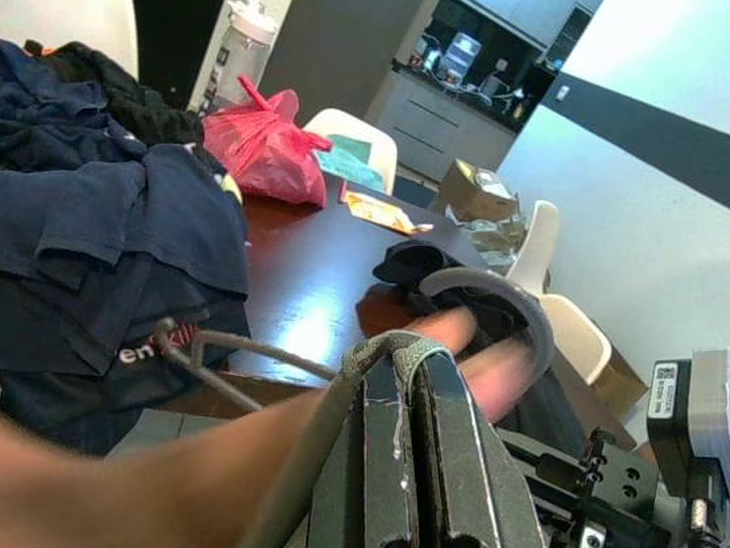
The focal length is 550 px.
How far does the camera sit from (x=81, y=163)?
484 millimetres

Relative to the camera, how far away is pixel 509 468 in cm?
7.2

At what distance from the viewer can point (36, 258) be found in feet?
1.12

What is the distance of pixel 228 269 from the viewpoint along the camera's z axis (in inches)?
17.41

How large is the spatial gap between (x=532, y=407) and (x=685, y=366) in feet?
1.46

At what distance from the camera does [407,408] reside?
3.29 inches

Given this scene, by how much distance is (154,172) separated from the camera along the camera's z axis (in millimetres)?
434

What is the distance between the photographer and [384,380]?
0.288ft

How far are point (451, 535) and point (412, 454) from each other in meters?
0.02

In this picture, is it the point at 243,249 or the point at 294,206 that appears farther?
the point at 294,206

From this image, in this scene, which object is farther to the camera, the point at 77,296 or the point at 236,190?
the point at 236,190

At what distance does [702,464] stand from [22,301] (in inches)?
15.51

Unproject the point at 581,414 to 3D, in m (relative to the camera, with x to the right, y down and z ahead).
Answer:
(0.298, 0.194, 0.731)

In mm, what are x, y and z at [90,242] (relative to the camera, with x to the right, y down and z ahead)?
(-179, -20, 347)

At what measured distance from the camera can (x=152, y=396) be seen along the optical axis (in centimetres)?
40.6

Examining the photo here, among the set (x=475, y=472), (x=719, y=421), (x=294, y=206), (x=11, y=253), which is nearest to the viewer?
(x=475, y=472)

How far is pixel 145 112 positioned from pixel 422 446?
0.54 m
